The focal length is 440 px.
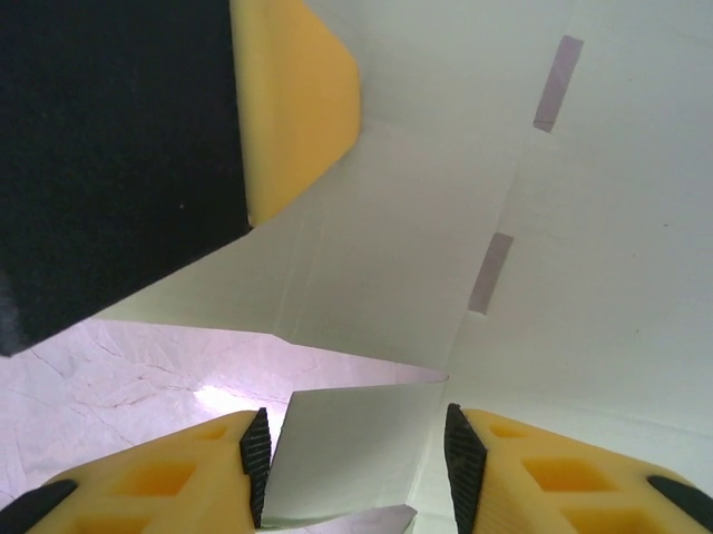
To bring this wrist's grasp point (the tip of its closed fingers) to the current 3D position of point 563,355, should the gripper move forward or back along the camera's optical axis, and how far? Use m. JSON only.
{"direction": "forward", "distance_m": 0.059}

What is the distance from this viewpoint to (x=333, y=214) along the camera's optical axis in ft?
0.302

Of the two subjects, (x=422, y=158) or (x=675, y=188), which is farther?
(x=675, y=188)

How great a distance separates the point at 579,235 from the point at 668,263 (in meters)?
0.029

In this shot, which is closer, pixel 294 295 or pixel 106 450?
pixel 294 295

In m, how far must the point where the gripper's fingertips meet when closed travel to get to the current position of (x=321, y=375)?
0.078

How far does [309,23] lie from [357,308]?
56 millimetres

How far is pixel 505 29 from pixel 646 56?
0.270 ft

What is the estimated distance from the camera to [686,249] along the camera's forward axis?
0.142 meters

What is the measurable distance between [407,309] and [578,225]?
0.086 meters

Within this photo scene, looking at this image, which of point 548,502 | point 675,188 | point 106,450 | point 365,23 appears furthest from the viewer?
point 106,450

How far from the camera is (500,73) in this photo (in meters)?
0.092

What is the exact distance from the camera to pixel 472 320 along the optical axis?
0.515ft

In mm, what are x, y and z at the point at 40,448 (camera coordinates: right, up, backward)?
(-141, -82, -196)

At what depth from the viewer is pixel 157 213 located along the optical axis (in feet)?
0.182

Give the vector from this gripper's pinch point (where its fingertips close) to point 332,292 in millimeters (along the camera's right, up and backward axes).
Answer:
(-6, 30, -3)

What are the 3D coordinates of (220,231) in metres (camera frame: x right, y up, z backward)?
(-0.018, 0.005, -0.061)

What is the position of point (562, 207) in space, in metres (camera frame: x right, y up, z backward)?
(0.072, 0.021, -0.148)

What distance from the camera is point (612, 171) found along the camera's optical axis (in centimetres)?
14.5

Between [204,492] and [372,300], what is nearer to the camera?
[204,492]

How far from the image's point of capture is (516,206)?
0.151 metres

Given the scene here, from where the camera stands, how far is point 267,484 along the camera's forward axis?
0.322 ft

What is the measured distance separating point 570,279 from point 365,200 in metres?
0.094

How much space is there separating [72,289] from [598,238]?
0.151 meters

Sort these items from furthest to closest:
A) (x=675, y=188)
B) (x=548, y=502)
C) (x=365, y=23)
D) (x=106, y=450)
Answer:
1. (x=106, y=450)
2. (x=675, y=188)
3. (x=365, y=23)
4. (x=548, y=502)

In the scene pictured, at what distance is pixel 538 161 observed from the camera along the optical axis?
0.488ft

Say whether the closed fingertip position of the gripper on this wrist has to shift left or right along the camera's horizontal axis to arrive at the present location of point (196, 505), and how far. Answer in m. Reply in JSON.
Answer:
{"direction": "left", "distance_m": 0.022}
